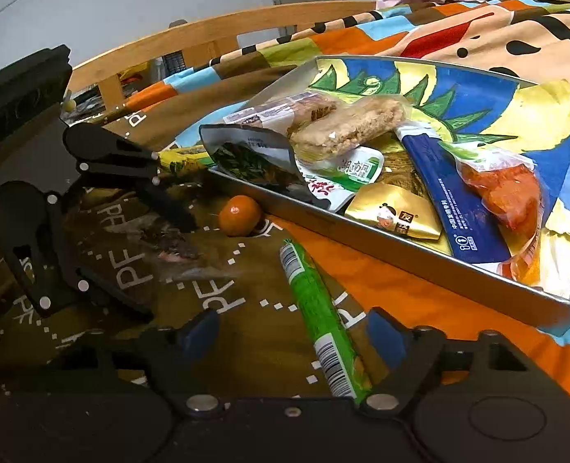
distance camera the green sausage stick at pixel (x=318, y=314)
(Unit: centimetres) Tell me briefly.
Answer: 15.2 cm from the camera.
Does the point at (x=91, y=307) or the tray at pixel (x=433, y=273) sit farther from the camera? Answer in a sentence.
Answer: That would be the point at (x=91, y=307).
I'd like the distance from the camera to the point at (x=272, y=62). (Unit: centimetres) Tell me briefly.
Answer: 40.8 cm from the camera.
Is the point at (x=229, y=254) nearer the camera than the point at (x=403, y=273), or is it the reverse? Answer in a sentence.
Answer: The point at (x=403, y=273) is nearer the lens.
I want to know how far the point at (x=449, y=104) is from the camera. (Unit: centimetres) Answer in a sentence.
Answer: It's about 27.4 cm away.
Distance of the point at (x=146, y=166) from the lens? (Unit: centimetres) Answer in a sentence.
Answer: I'd estimate 23.9 cm.
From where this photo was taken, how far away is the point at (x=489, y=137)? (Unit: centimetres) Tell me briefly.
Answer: 23.0 cm.
